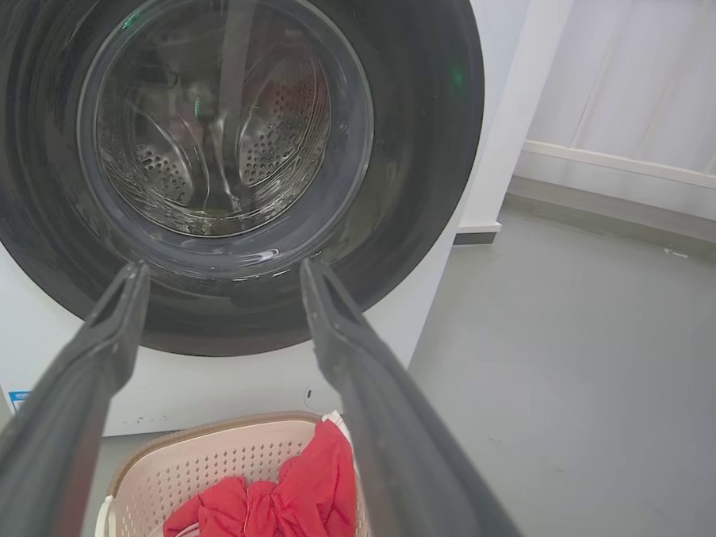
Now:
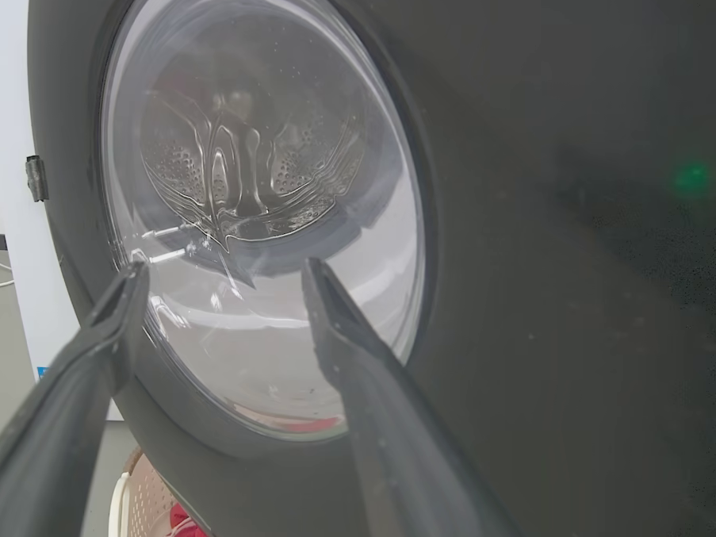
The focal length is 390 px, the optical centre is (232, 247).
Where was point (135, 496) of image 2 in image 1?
[122, 517]
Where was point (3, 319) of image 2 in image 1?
out of view
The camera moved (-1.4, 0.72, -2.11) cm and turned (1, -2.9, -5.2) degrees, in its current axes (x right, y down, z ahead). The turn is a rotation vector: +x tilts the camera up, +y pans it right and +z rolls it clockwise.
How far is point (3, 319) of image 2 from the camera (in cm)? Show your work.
Same point in image 1: out of view, so can't triangulate
Estimated depth ≈ 88.0 cm
